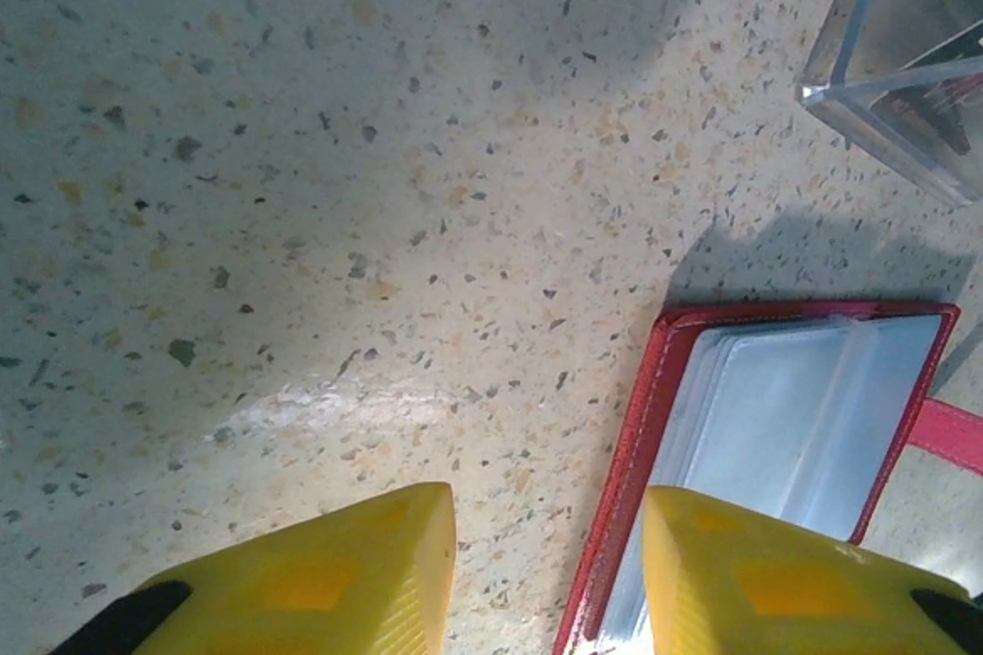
| L/R offset to the red wallet seen at (955,435) | 15.4 cm to the right |
| estimated depth of the red wallet seen at (955,435) | 24.5 cm |
